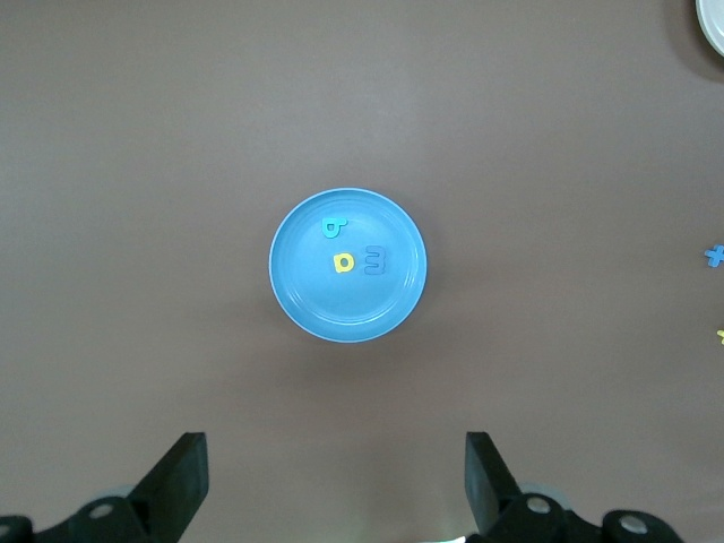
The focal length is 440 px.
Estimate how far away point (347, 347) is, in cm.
59.5
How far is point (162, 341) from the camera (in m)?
0.585
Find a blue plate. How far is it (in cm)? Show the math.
Location: (347, 260)
Endpoints: (269, 265), (425, 265)
Apparent span = 425 − 269 = 156 px
True span ≈ 19.6 cm
Distance = focal length × true span / apparent span = 440 × 19.6 / 156 = 55.3 cm
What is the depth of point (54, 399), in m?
0.597
